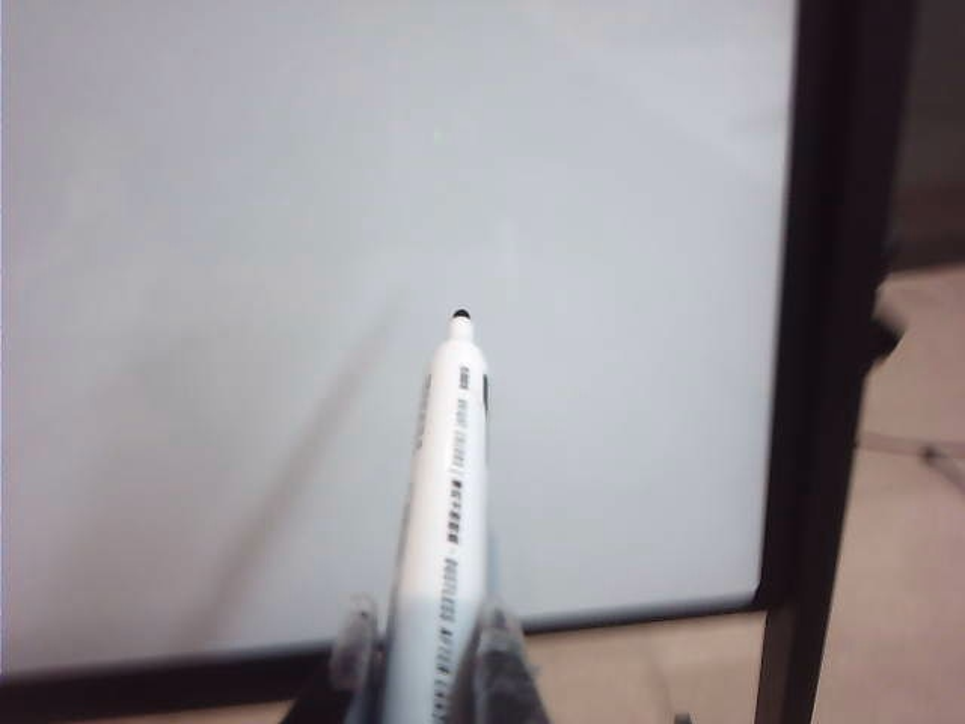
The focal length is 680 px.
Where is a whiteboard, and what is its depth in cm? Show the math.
Pixel: (302, 228)
Opposite edges: (9, 337), (775, 337)
Apparent span = 775 - 9 = 766 px
Real span ~ 34.8 cm
Depth = focal length * real span / apparent span = 680 * 34.8 / 766 = 30.9 cm
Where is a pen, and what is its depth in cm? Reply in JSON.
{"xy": [445, 498], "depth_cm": 12.3}
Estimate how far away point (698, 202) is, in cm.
28.5
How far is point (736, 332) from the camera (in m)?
0.315
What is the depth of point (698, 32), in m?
0.254
